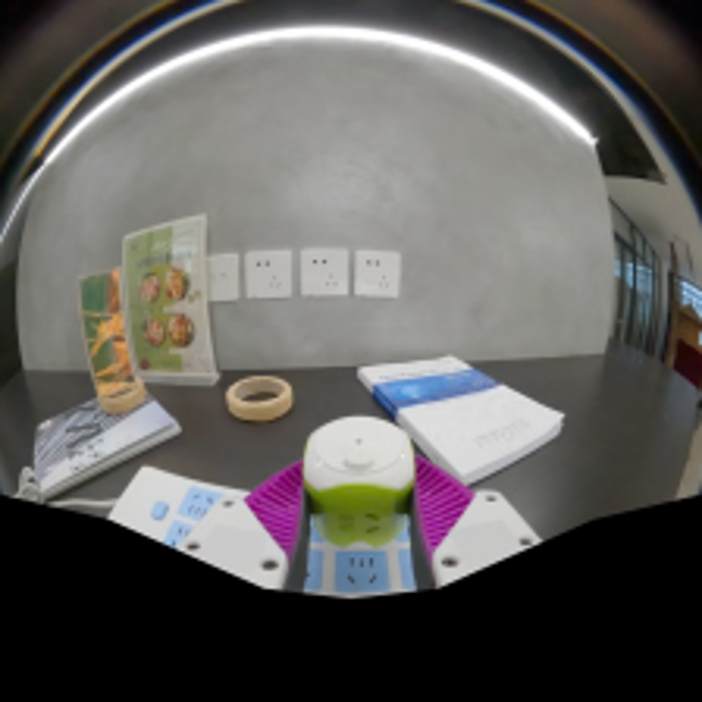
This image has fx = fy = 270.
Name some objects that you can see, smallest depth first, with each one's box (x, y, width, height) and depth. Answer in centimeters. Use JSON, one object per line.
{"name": "white power strip", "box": [110, 467, 138, 81], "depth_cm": 17.1}
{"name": "white and blue book", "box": [357, 357, 207, 129], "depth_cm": 37.9}
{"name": "beige tape roll", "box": [226, 376, 69, 47], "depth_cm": 44.5}
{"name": "white wall socket", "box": [207, 254, 31, 47], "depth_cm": 50.2}
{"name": "white wall socket", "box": [244, 251, 47, 47], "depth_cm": 52.0}
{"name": "white wall socket", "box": [301, 248, 50, 50], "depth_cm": 53.6}
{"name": "white wall socket", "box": [354, 251, 47, 47], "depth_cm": 55.4}

